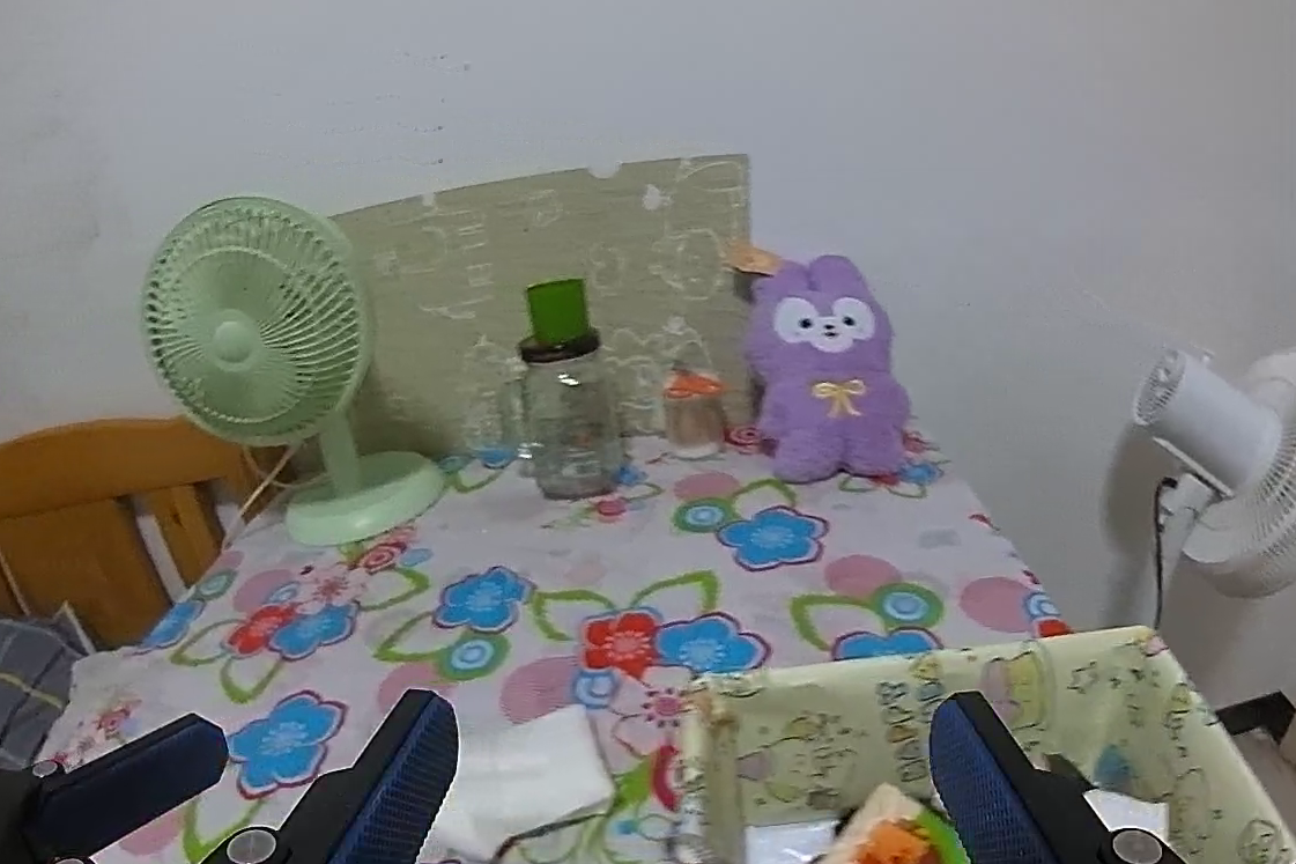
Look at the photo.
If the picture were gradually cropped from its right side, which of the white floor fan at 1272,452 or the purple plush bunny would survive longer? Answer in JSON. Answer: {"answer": "the purple plush bunny"}
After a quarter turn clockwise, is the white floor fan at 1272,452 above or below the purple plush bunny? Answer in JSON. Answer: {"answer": "below"}
